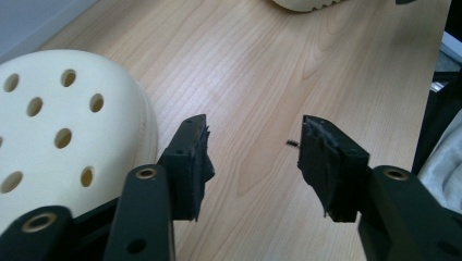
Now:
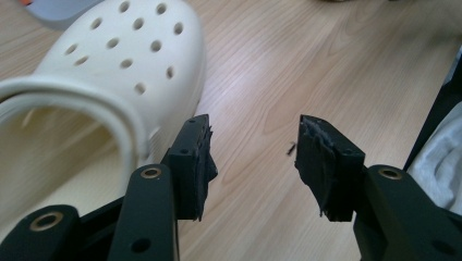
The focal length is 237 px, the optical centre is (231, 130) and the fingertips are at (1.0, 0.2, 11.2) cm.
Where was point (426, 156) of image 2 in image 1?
[432, 170]
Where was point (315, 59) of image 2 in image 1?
[289, 86]
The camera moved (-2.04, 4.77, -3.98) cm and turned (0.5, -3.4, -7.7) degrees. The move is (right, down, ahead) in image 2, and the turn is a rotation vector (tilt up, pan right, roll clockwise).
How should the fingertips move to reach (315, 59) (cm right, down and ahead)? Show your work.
In image 1: (289, 86)
Lens distortion: small
Corrected for the turn = (289, 86) rotated by (-0.5, 3.4, 7.7) degrees = (309, 97)
Parallax in y = 97 − 59 = 38 px
Pixels from centre = 97 − 130 = -33 px
Depth = (focal length × move down − pixels from centre × move ahead) / parallax = (237 × 4.77 − (-33) × (-3.98)) / 38 = (1130.49 − 131.34) / 38 = 999.15 / 38 = 26.3 cm
Right of the camera = (x − centre x) × depth / focal length = (315 − 231) × 26.3 / 237 = 9.3 cm
Down from the camera = (y − centre y) × depth / focal length = (59 − 130) × 26.3 / 237 = -7.9 cm
From the fingertips = (right, down, depth) − fingertips = (9.3, -7.9, 26.3) − (1.0, 0.2, 11.2) = (8.3, -8.1, 15.1) cm
Between the fingers? no
